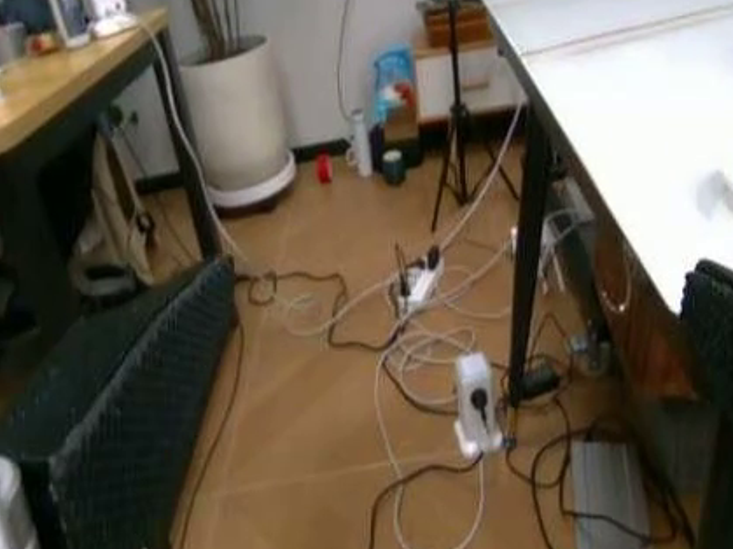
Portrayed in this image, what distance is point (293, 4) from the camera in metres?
2.479

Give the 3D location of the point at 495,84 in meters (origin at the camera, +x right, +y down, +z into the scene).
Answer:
(0.533, -0.579, 2.252)

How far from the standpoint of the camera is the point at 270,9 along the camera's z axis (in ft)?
8.170

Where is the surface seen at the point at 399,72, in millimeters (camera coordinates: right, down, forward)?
(155, -661, 2449)

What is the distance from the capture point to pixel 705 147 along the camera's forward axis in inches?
13.61

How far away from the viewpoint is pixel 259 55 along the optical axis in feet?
7.325

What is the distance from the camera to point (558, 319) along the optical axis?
5.040ft

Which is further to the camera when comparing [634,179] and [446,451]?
[446,451]

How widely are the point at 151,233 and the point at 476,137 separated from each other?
1.391m

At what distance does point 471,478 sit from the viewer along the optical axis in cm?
122.8

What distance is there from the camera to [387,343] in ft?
5.323

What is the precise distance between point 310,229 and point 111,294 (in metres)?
0.720

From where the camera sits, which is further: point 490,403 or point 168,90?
point 168,90

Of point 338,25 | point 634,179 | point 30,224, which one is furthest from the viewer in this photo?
point 338,25

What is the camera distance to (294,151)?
8.863 feet

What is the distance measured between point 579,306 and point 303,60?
5.183 feet

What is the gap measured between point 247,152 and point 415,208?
0.689 m

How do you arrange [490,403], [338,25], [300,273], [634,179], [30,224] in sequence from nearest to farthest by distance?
[634,179] → [30,224] → [490,403] → [300,273] → [338,25]

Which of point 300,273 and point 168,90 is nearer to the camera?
point 168,90

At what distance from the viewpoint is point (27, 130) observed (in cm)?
91.6

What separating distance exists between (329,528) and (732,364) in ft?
3.896

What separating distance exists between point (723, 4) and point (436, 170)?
183.5 cm

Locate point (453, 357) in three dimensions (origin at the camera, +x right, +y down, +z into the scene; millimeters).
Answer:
(244, 168, 1524)
